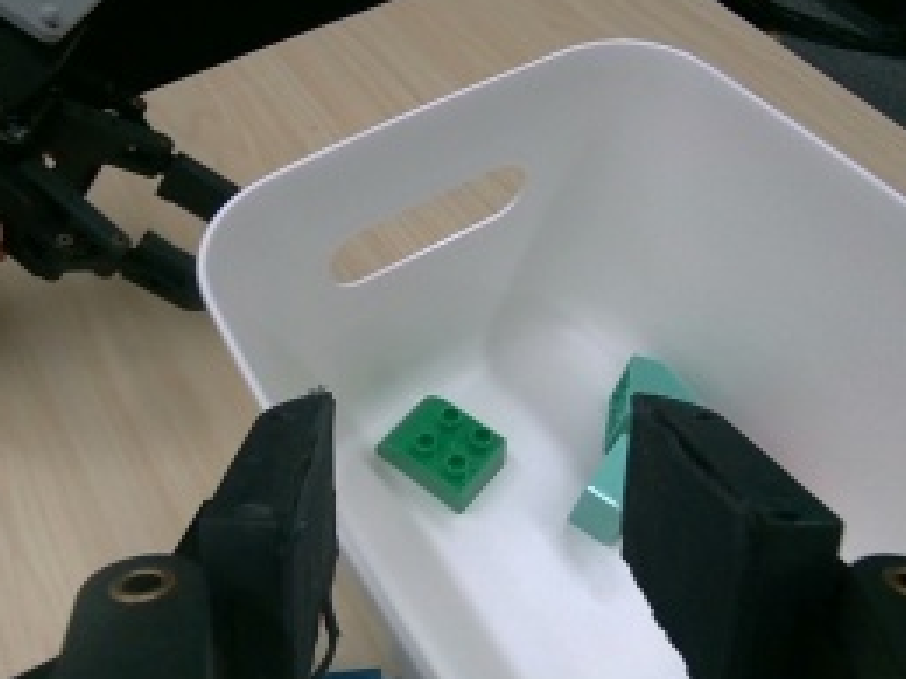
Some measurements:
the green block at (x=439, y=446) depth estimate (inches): 12.4
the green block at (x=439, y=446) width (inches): 1.7
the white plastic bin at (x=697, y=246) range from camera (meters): 0.285
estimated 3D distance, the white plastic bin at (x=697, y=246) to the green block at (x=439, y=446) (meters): 0.127
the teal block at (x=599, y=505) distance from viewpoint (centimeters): 29.4
